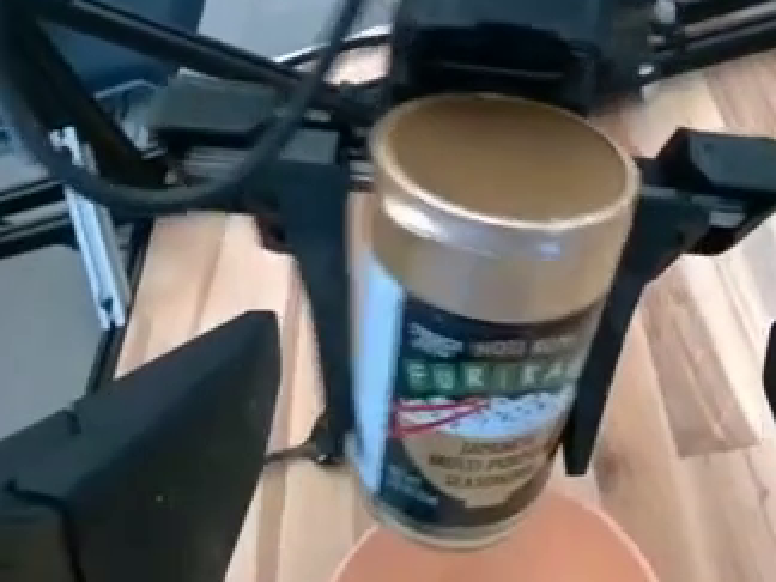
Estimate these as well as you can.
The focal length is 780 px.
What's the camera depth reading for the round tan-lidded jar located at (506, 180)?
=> 16.6 cm
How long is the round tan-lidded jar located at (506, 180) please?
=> 12.3 cm
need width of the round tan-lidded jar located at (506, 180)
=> 5.5 cm
